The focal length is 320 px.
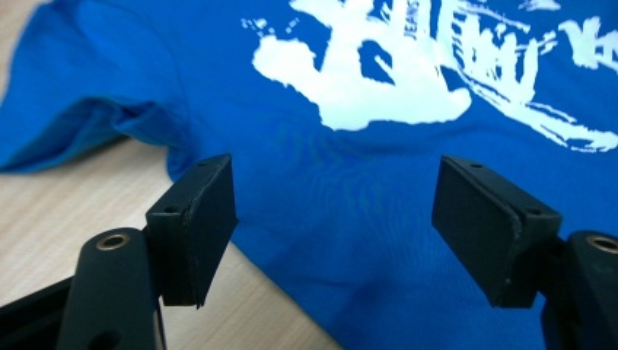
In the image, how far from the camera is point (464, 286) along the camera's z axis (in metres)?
0.12

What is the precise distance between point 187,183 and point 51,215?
10.6cm

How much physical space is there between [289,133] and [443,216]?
0.277 feet

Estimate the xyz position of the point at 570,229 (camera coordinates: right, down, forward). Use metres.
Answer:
(0.110, 0.023, 0.132)

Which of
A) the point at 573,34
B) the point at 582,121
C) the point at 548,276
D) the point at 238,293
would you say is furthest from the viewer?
the point at 573,34

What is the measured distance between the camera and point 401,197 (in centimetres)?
14.0

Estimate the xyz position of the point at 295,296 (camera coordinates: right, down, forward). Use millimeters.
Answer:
(-6, 48, 125)

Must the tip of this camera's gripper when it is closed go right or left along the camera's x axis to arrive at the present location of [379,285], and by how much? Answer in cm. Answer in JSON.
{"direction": "right", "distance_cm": 1.8}

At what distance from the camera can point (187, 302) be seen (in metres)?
0.07

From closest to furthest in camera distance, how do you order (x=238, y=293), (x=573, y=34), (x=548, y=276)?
(x=548, y=276)
(x=238, y=293)
(x=573, y=34)

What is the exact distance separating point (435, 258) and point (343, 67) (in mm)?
107

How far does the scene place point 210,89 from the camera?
0.17 m

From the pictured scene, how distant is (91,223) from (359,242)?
0.392ft

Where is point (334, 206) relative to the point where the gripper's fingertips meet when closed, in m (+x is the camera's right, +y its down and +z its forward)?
(0.001, 0.012, 0.028)

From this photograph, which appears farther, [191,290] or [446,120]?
[446,120]

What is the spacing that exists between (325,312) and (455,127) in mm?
106

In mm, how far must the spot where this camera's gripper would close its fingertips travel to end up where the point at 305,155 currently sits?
42

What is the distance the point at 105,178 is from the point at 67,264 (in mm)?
40

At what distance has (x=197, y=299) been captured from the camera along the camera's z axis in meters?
0.08

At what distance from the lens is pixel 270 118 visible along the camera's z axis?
6.29 inches

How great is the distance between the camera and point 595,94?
16.0 cm

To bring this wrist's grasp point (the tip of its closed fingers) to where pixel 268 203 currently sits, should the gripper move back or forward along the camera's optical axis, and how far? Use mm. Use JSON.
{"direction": "forward", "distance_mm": 30}

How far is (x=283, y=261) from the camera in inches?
5.15

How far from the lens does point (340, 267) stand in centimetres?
12.9

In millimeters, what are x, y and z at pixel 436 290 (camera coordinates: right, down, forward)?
(50, 45, 124)

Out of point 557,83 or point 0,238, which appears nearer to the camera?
point 0,238

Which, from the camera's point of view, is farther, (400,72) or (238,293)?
(400,72)
